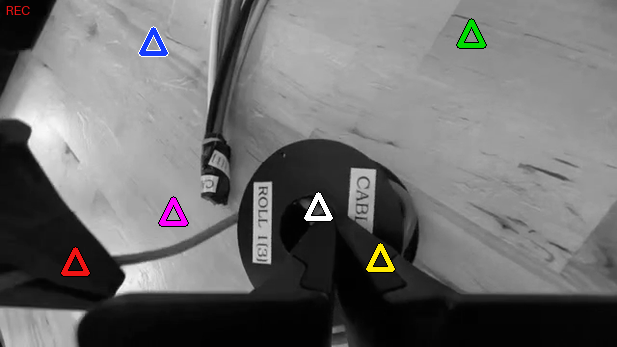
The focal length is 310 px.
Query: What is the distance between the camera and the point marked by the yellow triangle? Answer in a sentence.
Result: Its depth is about 72 mm.
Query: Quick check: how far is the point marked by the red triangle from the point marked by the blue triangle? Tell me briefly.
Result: Around 131 mm, point to point.
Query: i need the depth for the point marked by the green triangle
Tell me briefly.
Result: Roughly 109 mm from the viewpoint.
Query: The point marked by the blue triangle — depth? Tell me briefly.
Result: Somewhere near 184 mm.
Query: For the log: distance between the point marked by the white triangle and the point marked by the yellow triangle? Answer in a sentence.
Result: I get 32 mm.
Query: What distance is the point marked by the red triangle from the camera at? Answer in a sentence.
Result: It's about 110 mm away.
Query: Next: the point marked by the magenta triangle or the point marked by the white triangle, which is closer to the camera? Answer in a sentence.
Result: The point marked by the white triangle is nearer the lens.
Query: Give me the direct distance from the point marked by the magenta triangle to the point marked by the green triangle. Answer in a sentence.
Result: That's roughly 154 mm.
